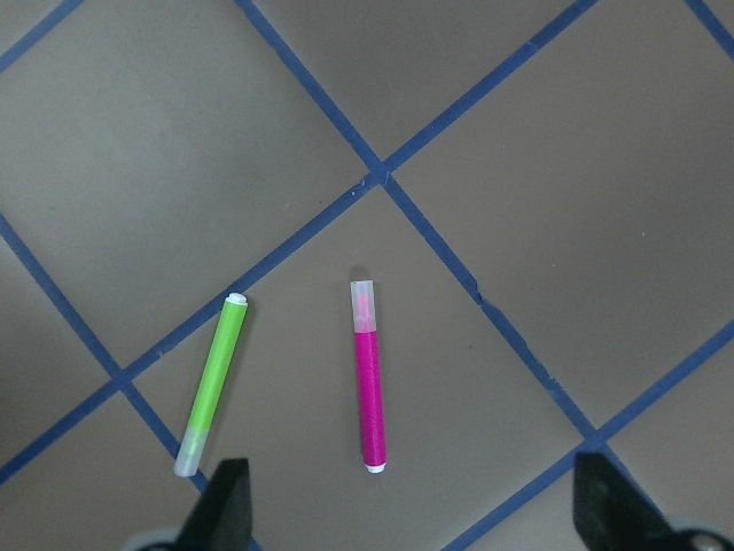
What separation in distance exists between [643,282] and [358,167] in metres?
0.214

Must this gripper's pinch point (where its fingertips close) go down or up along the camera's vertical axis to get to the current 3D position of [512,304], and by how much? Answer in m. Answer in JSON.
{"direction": "up", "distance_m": 0.037}

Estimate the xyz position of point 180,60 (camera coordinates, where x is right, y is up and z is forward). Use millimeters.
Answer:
(-136, 155, 383)

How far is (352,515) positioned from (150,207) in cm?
26.4

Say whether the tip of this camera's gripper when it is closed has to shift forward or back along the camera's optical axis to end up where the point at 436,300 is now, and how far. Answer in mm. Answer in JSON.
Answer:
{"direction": "forward", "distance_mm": 215}

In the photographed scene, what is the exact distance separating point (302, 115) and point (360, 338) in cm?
16.3

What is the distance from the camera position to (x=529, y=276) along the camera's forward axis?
37.2 cm

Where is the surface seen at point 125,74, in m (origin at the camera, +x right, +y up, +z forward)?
(-0.176, 0.146, 0.385)

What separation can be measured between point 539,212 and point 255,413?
0.807 ft

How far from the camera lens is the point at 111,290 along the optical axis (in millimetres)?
387

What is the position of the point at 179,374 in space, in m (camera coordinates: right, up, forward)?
(-0.137, -0.072, 0.385)

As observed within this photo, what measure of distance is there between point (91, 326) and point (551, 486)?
34.8 centimetres

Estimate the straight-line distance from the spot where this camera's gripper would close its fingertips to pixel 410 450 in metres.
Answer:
0.227

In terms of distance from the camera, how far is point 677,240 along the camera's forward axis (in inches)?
14.42

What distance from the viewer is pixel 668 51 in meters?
0.366

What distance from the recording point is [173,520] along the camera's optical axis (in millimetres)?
386

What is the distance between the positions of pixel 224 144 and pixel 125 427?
0.713 ft

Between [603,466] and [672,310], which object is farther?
[672,310]

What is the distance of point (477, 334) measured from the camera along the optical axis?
1.227 feet

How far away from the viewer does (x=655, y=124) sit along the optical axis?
366 millimetres

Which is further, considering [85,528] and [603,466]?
[85,528]

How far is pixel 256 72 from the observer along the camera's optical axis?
380 mm

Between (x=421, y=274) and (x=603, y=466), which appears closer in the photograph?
(x=603, y=466)

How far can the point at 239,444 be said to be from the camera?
383mm

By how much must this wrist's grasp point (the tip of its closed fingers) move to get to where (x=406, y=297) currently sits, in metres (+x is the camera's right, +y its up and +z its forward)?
(0.014, 0.042, 0.216)
